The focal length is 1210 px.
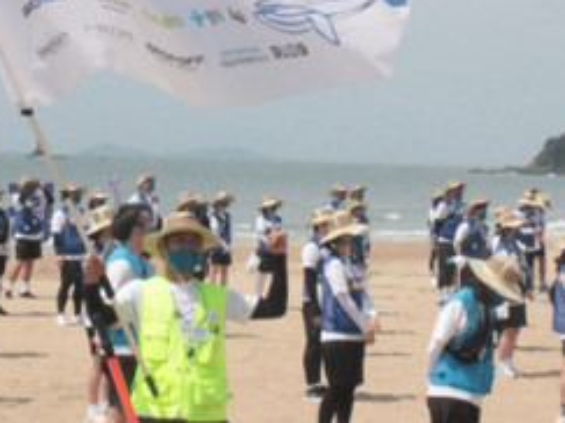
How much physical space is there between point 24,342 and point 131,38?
11.1m

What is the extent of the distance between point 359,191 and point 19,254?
20.2ft

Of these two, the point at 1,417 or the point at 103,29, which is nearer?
the point at 103,29

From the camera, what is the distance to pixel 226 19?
6228 mm

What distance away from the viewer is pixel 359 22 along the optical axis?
6197 mm

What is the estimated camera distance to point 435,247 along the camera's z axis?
23314 millimetres

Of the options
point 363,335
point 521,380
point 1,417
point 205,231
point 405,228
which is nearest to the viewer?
point 205,231

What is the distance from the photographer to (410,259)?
123 ft

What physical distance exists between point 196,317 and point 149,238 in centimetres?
64

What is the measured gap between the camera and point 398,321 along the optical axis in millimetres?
20733

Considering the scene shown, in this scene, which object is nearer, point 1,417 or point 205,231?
point 205,231

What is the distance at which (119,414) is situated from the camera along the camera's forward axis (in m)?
8.29

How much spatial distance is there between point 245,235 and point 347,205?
31800mm

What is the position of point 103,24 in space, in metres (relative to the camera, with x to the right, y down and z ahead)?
(-0.92, -0.97, 6.18)

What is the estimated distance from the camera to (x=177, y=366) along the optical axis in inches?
236

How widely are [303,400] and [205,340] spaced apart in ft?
22.0

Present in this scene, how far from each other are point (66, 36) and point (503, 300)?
2993 millimetres

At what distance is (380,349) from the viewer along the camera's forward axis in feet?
55.9

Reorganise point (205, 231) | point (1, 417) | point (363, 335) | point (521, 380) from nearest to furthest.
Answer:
point (205, 231)
point (363, 335)
point (1, 417)
point (521, 380)

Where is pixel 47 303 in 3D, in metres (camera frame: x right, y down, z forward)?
(-4.21, 1.65, 21.69)

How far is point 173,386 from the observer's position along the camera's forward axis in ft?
19.7

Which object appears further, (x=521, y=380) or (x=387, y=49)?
(x=521, y=380)

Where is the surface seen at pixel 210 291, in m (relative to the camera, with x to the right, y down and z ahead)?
(-0.37, 0.41, 6.21)
